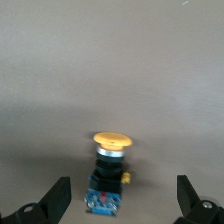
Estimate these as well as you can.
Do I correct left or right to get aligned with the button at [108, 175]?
Left

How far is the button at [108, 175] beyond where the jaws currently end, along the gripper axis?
2.8 cm

